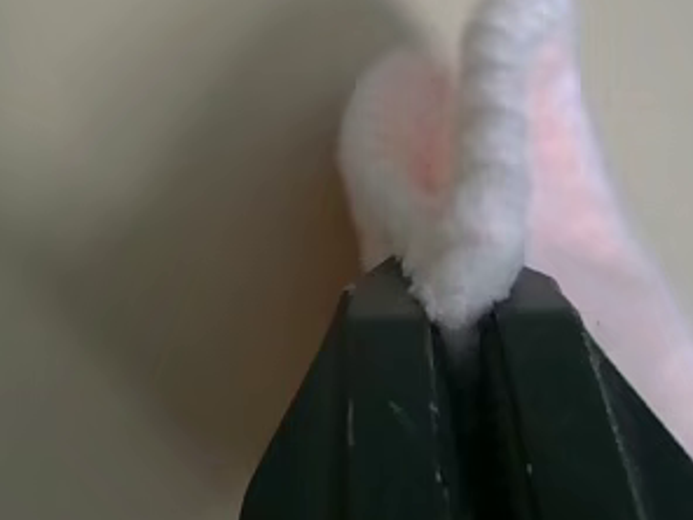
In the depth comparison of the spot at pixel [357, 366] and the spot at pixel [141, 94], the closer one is the spot at pixel [357, 366].
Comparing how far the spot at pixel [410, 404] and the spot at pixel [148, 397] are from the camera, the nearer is the spot at pixel [410, 404].
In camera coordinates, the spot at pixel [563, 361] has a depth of 2.8 in.
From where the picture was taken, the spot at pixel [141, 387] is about 3.9 in away.
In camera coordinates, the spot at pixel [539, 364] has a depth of 2.8 in.
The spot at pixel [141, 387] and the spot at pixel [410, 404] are 1.6 in apart.
